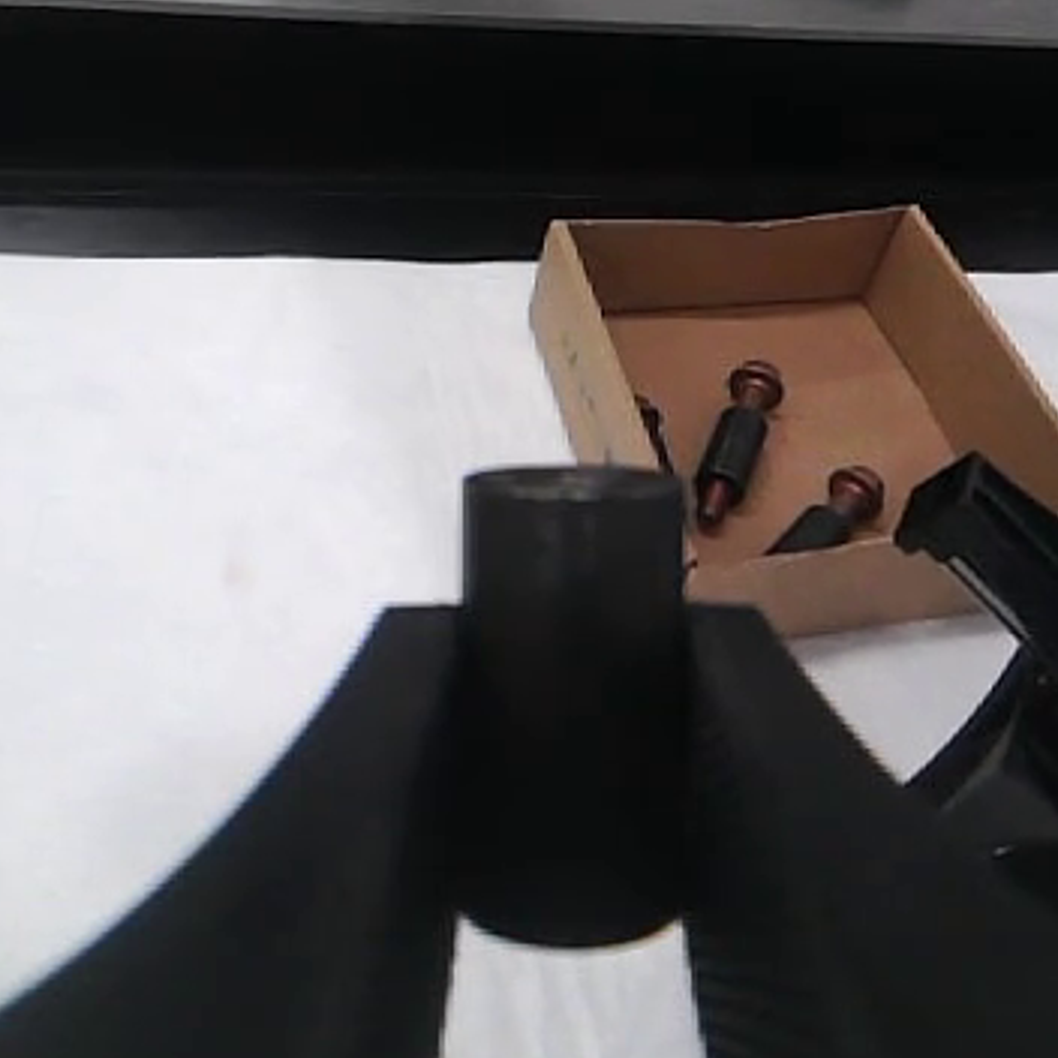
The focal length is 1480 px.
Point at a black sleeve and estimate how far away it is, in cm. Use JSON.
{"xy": [569, 560], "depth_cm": 10.9}
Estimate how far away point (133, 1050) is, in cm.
6.2
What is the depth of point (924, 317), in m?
0.55
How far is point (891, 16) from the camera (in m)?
0.65
